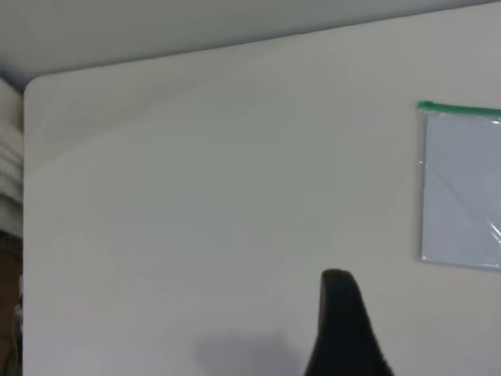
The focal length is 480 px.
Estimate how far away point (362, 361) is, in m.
0.09
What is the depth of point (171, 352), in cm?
62.7
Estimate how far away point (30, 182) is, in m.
0.70
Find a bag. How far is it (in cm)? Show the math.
Location: (466, 188)
Edges: (459, 107), (459, 265)
Apparent span = 265 − 107 = 158 px
Real span ≈ 22.4 cm
Distance from the camera = focal length × real span / apparent span = 480 × 22.4 / 158 = 68.1 cm
